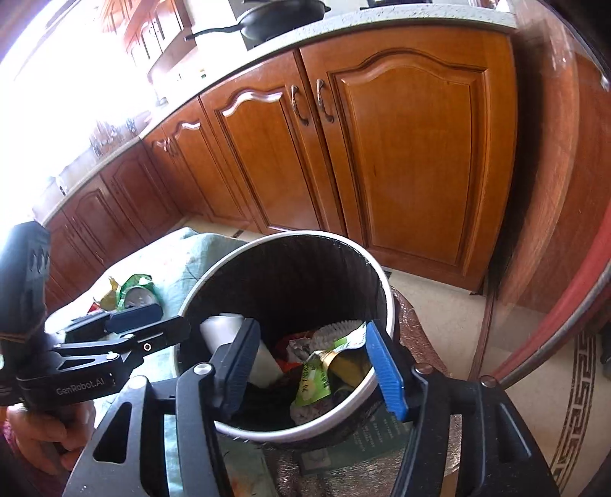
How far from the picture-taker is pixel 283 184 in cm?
75.9

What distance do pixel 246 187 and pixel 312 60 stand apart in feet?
1.899

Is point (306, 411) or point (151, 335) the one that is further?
point (306, 411)

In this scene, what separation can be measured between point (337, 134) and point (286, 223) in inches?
18.04

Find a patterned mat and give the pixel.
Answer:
(573, 401)

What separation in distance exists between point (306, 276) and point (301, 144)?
469mm

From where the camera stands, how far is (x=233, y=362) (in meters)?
0.083

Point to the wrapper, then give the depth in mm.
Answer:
[313,382], 208 mm

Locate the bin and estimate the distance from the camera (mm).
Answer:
[386, 290], 170 mm

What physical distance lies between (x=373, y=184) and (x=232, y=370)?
59.3 centimetres

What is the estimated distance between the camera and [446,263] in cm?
61.5

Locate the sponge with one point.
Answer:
[221, 328]

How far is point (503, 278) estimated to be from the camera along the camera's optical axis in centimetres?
53.7

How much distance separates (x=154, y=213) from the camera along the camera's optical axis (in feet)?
4.418

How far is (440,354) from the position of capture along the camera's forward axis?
552mm

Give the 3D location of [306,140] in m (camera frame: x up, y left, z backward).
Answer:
(0.331, 0.009, -0.575)

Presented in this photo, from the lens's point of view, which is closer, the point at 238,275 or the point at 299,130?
the point at 238,275

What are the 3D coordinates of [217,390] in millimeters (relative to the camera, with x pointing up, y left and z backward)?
(-44, 32, -69)

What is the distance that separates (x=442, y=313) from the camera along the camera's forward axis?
2.058 ft

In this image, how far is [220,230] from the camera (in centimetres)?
123.0

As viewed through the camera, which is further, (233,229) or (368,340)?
(233,229)
